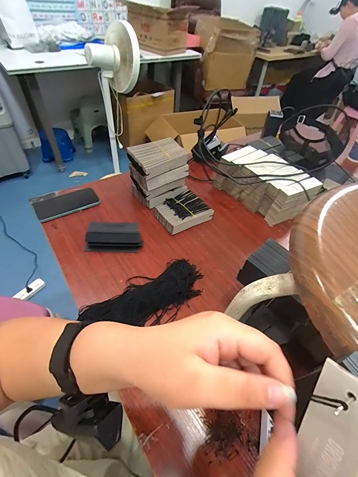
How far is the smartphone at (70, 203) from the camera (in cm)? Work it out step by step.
Opposite edges: (35, 212), (96, 193)
Real span across the view ≈ 17.2 cm
Span in the image = √((96 - 35)² + (212 - 193)²) = 64 px
Focal length ≈ 240 px
Depth = focal length × real span / span in the image = 240 × 17.2 / 64 = 64.5 cm
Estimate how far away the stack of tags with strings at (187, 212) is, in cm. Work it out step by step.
Opposite edges: (160, 224), (203, 201)
Real span across the view ≈ 13.2 cm
Span in the image = √((203 - 160)² + (224 - 201)²) = 49 px
Depth = focal length × real span / span in the image = 240 × 13.2 / 49 = 64.7 cm
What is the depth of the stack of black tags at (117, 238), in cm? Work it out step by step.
Opposite edges: (85, 240), (142, 241)
Real span across the view ≈ 14.2 cm
Span in the image = √((142 - 85)² + (241 - 240)²) = 57 px
Depth = focal length × real span / span in the image = 240 × 14.2 / 57 = 59.8 cm
